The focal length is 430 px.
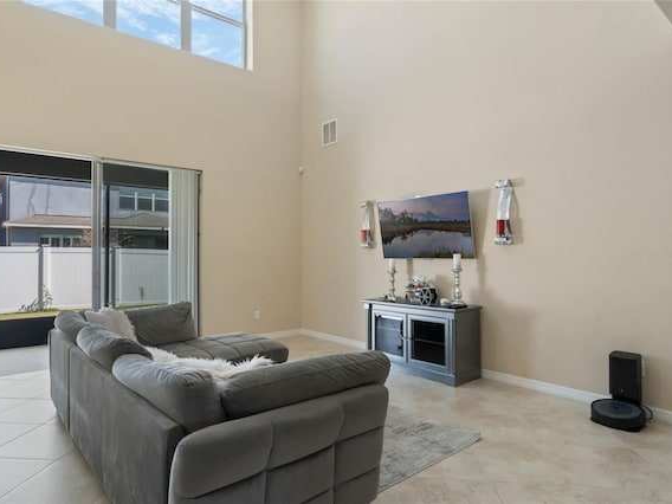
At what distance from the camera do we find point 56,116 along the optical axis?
4713 mm

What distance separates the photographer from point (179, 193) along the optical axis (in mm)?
5745

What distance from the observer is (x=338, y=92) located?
626 cm

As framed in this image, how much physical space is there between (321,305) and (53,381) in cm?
380

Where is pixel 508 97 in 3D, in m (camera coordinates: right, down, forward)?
(1.72, -1.54, 4.31)

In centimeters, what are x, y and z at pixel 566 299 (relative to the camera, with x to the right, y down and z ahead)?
(207, 43, 390)

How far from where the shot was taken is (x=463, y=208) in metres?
4.55

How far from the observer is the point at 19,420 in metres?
3.24

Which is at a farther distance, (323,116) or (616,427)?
(323,116)

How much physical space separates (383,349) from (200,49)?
4762 millimetres

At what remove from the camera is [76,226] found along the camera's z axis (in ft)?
22.4

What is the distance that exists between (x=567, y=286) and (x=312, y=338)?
366cm

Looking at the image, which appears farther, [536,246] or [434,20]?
[434,20]

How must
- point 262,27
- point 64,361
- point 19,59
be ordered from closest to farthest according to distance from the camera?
point 64,361 < point 19,59 < point 262,27

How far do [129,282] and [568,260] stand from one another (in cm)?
494

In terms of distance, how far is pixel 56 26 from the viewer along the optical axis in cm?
470

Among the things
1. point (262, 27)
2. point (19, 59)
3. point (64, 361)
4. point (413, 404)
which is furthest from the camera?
point (262, 27)

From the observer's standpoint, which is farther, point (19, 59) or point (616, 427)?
point (19, 59)

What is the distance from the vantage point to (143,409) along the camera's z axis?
67.7 inches

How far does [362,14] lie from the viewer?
19.3ft

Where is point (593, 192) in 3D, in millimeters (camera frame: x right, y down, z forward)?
(2224, -517, 3748)

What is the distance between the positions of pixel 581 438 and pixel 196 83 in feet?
19.0

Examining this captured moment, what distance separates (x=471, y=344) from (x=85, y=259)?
607 centimetres
